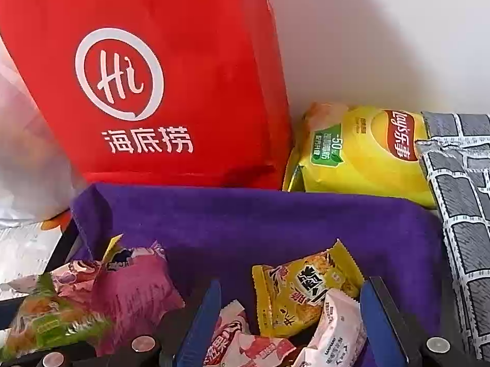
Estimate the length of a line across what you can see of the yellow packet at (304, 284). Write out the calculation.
Real size ≈ 4.4 cm
Edge pixels: (297, 259), (316, 322)
Apparent size = √((316 − 297)² + (322 − 259)²) = 66 px
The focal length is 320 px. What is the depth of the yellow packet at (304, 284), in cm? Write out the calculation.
Distance from the camera = focal length × real size ÷ apparent size = 320 × 4.4 ÷ 66 = 21.3 cm
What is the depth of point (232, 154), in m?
0.250
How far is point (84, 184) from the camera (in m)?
0.330
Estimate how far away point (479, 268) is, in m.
0.179
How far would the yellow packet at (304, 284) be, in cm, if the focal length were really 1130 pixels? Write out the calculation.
Distance from the camera = focal length × real size ÷ apparent size = 1130 × 4.4 ÷ 66 = 75.3 cm
